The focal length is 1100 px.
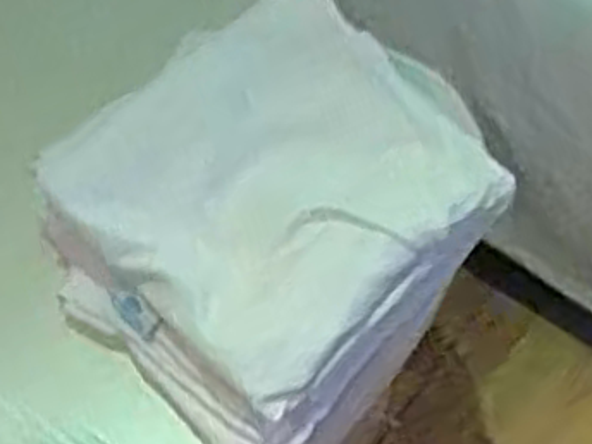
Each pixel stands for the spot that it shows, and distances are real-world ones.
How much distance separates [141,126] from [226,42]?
81mm

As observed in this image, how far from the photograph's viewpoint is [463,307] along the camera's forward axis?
1.399 m

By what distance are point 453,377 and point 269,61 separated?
28.21 inches

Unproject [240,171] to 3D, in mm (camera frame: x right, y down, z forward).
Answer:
(-37, -33, 718)

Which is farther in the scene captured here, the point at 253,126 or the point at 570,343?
the point at 570,343

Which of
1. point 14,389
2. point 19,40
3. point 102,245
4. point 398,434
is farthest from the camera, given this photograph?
point 398,434

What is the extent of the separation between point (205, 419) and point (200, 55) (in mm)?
242

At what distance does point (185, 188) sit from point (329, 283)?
112 millimetres

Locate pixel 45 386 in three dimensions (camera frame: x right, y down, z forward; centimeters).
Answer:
(-23.7, 15.6, 103.2)

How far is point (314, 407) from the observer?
71.6 cm

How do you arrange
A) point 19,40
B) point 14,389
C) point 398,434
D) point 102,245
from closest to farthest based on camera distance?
point 102,245 → point 19,40 → point 14,389 → point 398,434

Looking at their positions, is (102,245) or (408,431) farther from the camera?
(408,431)

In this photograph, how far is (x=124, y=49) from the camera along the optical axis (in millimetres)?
948

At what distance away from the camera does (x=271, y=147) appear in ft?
2.374

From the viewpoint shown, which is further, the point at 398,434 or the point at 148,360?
the point at 398,434

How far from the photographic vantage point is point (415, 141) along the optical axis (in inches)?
28.26

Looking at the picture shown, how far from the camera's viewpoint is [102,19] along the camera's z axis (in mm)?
936

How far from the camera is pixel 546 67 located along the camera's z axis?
1.091 m

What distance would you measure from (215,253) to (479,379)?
2.393 ft

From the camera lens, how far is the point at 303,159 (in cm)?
71.9

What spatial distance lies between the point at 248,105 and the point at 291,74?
1.38 inches

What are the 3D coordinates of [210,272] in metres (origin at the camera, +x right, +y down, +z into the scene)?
(-0.054, 0.032, 0.699)

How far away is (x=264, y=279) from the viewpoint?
699mm
